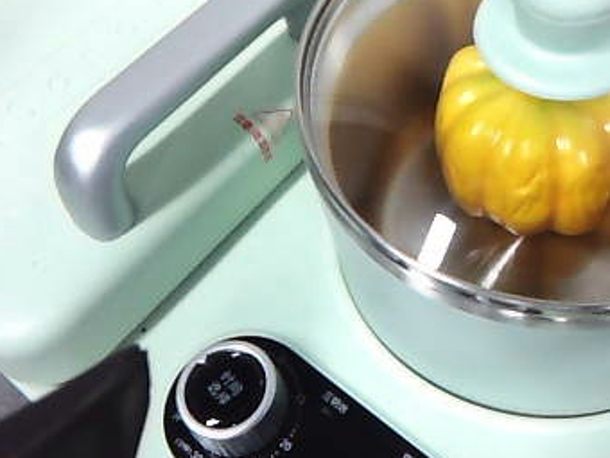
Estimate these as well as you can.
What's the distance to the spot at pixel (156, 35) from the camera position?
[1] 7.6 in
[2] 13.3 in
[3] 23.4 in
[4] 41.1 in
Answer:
[2]
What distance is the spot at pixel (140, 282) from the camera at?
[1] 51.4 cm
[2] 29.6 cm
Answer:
[2]
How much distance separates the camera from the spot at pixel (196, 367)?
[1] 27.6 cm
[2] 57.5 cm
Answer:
[1]
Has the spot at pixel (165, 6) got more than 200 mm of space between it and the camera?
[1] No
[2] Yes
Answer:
[2]
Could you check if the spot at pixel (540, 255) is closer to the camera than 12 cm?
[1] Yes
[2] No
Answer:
[2]
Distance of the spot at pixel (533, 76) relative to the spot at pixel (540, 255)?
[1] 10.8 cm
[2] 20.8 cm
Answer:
[1]
